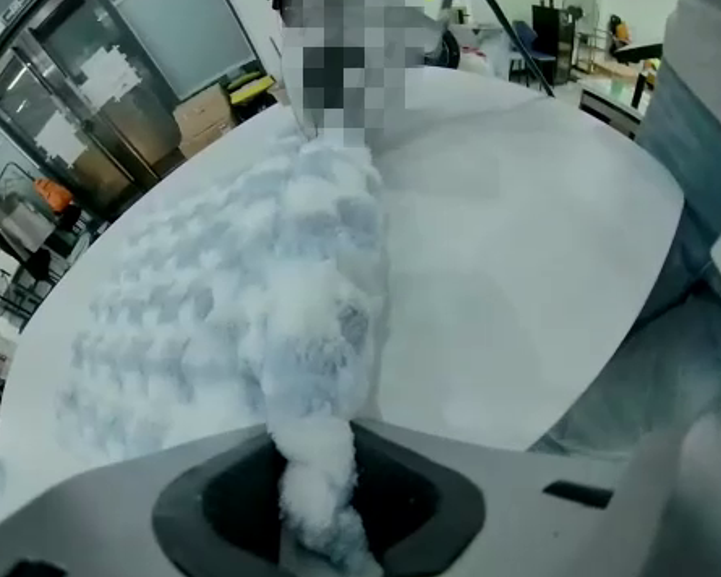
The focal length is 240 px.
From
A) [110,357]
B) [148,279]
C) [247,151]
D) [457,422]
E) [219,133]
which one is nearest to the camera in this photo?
[457,422]

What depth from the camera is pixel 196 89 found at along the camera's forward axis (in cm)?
173.0

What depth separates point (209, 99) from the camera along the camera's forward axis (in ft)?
5.130

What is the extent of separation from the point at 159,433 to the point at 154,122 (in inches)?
122.53

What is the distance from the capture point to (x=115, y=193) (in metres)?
1.895

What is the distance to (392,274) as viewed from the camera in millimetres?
153

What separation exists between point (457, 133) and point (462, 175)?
73mm

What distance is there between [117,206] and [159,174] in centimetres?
71.7

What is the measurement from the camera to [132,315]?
152 mm

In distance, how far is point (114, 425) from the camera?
10.6 cm

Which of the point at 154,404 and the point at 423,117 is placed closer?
the point at 154,404

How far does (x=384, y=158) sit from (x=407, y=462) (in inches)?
9.26

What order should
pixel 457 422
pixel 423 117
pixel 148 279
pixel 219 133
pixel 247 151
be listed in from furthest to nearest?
pixel 219 133, pixel 247 151, pixel 423 117, pixel 148 279, pixel 457 422

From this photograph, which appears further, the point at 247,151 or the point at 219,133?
the point at 219,133

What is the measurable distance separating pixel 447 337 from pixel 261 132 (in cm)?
39.6

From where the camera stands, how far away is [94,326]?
169mm

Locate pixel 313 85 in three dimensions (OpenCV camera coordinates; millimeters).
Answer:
(-31, -170, 169)

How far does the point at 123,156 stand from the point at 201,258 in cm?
317.7

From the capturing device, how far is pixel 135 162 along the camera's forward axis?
6.008 ft

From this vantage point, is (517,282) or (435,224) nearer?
(517,282)

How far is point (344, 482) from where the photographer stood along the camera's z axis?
71mm

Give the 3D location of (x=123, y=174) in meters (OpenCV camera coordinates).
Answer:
(-2.571, -1.370, 1.827)

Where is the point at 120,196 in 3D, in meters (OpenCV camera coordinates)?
(-2.762, -1.164, 1.957)
